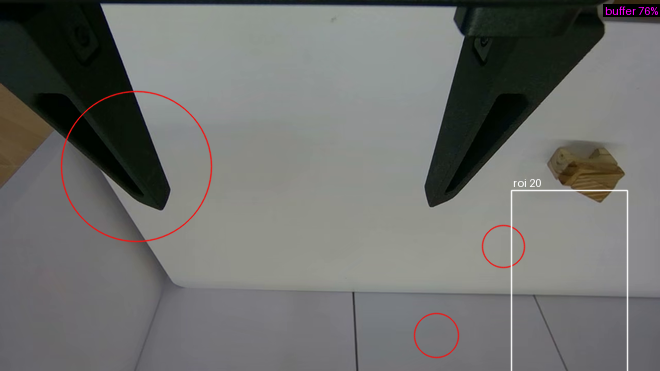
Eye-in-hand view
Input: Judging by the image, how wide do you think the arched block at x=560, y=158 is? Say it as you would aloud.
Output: eight centimetres
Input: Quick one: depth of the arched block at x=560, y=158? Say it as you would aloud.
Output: forty-three centimetres
